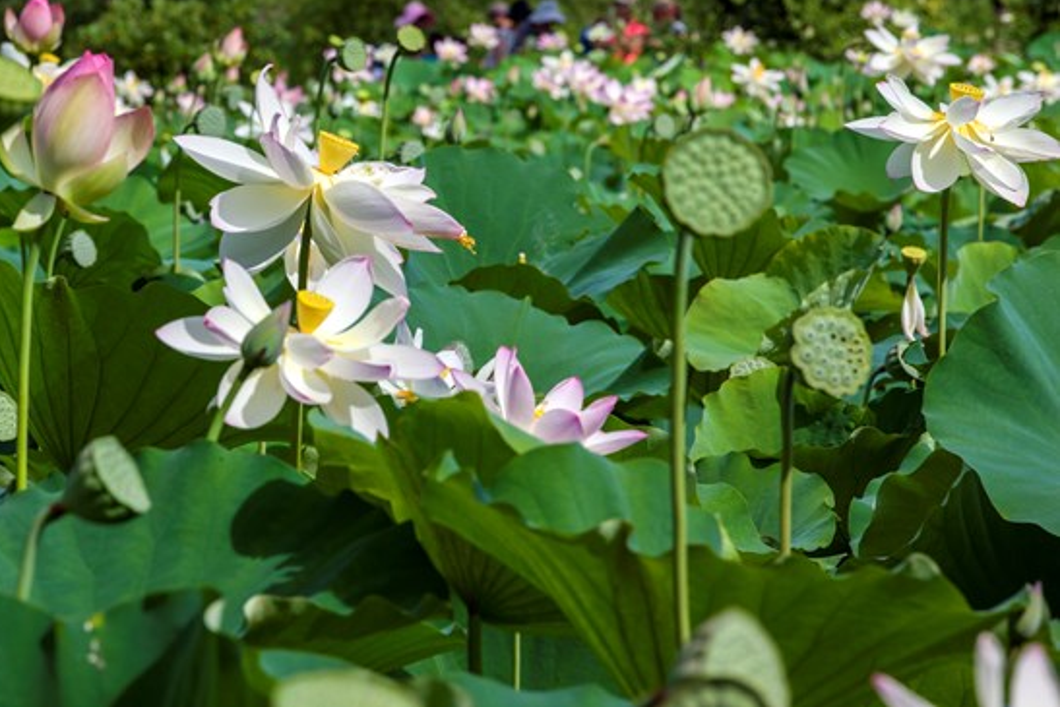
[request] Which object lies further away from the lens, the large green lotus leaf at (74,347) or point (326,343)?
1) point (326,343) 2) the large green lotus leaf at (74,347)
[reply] 2
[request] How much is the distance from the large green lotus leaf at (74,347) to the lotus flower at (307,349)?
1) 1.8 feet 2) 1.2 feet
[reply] 1
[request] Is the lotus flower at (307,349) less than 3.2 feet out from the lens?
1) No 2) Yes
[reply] 1
